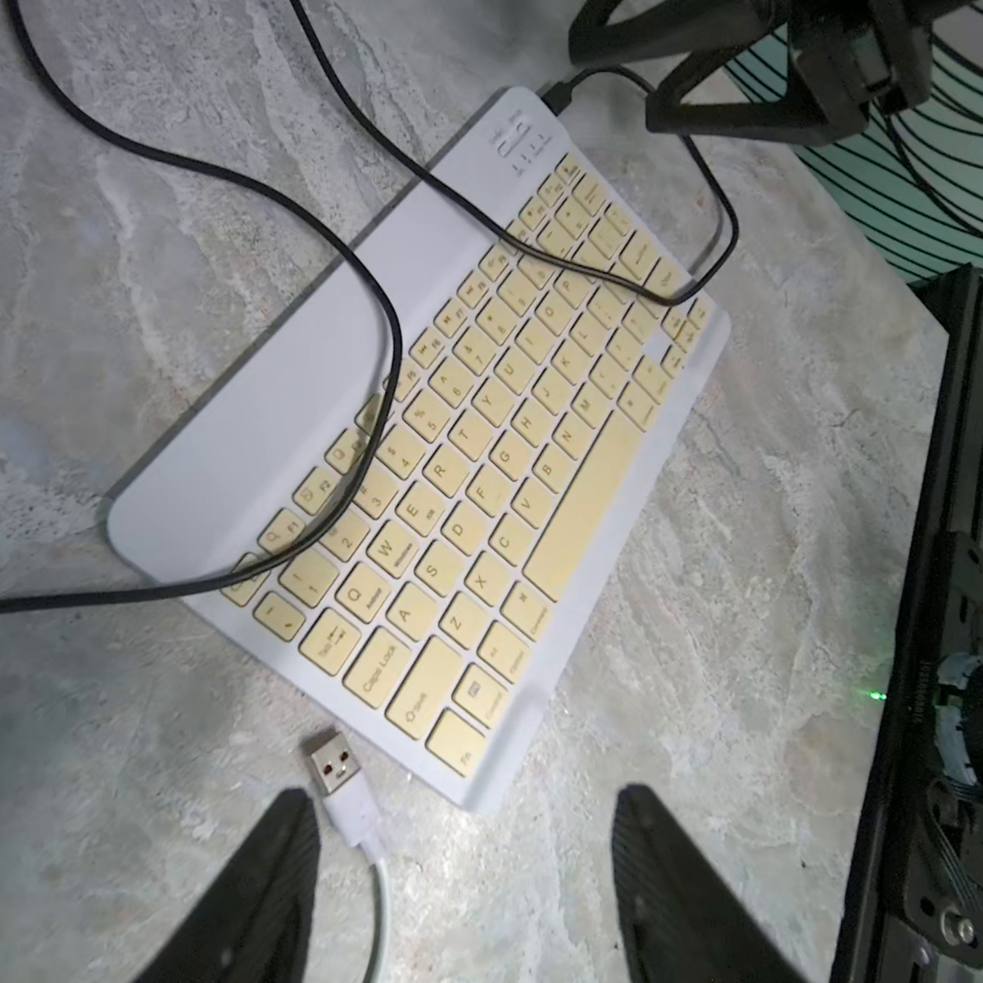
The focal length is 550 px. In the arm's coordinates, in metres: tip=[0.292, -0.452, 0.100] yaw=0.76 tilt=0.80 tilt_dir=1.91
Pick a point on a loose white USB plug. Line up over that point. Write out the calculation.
Loose white USB plug: pixel (340, 777)
Going straight down, the gripper lands at: (358, 739)
Gap right in the image ≈ -0.005 m
Gap up in the image ≈ -0.011 m
Image right, in the arm's axes = (cos(yaw), sin(yaw)) = (cos(0.76), sin(0.76)) = (0.725, 0.689)
Image up, in the arm's axes = (-sin(yaw), cos(yaw)) = (-0.689, 0.725)
Move = gap right × image right + gap up × image up = -0.005 × (0.725, 0.689) + (-0.011) × (-0.689, 0.725) = (0.004, -0.011) m
Target = tip + move = (0.292, -0.452) + (0.004, -0.011) = (0.296, -0.463) m
Distance to move = √(0.004² + (-0.011)²) = 0.012 m
Lined up before the move (within 0.02 m)? 0.012 < 0.02, so yes
